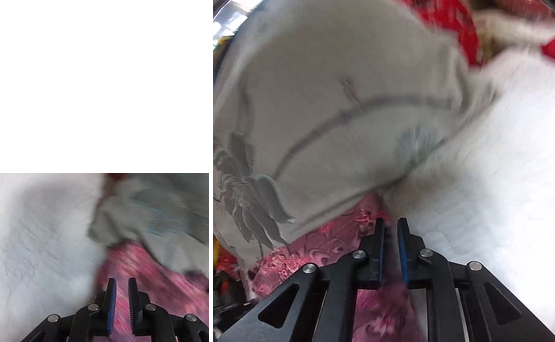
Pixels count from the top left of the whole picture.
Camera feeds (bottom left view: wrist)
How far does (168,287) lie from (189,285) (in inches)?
1.70

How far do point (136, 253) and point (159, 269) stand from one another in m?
0.037

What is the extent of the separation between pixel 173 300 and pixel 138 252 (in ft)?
0.273

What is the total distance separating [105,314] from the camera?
76 mm

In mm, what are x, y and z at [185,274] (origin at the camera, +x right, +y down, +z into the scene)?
(111, 25, 157)

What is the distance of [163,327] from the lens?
0.185 ft

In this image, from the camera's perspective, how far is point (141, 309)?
7.5 cm

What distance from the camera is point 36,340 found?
0.183ft

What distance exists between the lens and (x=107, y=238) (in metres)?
0.158

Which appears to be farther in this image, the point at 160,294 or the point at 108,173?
the point at 108,173

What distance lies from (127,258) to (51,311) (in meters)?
0.107

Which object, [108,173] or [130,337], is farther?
[108,173]

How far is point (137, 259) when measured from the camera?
0.482 ft

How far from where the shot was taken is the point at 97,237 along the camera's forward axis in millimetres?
165

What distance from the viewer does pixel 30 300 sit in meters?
0.123

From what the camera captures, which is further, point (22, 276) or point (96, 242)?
point (96, 242)

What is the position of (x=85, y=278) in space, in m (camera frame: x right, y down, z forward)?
(-0.023, 0.025, 0.158)
